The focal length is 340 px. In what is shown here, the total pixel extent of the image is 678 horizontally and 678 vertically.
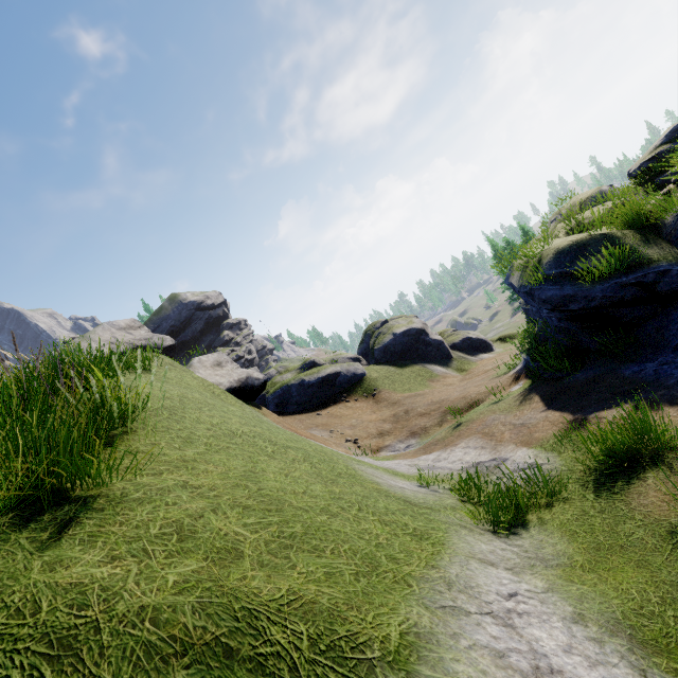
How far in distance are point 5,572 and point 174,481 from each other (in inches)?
50.6

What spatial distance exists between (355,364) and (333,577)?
65.9 ft

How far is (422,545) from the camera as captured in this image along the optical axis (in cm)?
366

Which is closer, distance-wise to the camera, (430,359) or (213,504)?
(213,504)

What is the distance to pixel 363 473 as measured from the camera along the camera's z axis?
6258mm

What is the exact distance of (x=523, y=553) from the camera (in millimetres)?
4215

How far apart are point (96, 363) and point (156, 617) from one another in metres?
4.55

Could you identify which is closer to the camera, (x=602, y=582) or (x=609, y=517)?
(x=602, y=582)

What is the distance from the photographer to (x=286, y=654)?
2039 millimetres

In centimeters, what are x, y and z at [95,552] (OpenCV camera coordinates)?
(-168, 147, 234)

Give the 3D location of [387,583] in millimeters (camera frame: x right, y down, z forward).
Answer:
(399, 2023, 2809)

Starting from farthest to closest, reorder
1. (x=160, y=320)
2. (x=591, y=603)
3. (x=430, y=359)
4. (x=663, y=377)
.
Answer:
(x=160, y=320) > (x=430, y=359) > (x=663, y=377) > (x=591, y=603)

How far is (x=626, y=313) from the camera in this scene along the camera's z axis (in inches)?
314

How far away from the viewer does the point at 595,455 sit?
5672 millimetres

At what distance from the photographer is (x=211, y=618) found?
2100mm

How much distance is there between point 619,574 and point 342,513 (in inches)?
122

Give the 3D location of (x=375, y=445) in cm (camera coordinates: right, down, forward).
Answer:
(164, 477, 1518)

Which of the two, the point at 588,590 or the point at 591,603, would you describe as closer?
the point at 591,603

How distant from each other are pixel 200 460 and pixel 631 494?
223 inches

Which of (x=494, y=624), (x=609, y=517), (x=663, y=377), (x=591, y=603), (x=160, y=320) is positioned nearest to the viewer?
(x=494, y=624)

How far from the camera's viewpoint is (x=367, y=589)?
2656mm

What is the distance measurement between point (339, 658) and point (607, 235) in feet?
32.7

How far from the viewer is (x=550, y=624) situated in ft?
9.68
